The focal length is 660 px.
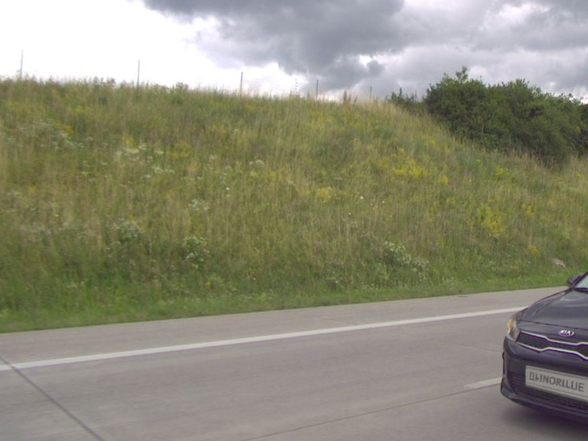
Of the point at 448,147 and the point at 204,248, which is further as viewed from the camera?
the point at 448,147

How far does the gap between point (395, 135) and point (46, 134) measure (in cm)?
1634

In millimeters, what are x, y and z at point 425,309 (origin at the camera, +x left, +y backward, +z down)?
(-2458, -12076, 1610)

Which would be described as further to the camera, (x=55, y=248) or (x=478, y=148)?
(x=478, y=148)

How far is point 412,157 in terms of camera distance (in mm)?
29859

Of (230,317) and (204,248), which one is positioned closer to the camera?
(230,317)

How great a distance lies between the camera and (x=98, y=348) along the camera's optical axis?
8.77 meters

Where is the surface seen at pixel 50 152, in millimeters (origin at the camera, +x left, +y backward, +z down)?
(6902, -20387, -1874)

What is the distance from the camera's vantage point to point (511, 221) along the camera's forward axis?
86.7 ft

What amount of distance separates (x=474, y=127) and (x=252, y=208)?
821 inches

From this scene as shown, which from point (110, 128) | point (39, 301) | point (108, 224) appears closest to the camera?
point (39, 301)

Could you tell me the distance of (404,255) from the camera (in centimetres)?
1978

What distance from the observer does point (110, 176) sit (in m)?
20.0

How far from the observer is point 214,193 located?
20.9 m

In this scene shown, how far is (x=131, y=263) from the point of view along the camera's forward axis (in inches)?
616

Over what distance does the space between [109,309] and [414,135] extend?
23.8 metres

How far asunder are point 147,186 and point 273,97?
14.0m

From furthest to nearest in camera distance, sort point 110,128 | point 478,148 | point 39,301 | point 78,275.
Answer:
point 478,148
point 110,128
point 78,275
point 39,301

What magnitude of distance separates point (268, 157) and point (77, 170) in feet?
24.4

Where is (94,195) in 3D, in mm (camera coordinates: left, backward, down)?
(5261, -18869, -639)

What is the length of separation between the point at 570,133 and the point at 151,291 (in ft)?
108

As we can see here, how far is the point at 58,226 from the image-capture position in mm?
16732

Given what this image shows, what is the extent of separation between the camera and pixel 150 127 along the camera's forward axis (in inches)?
967
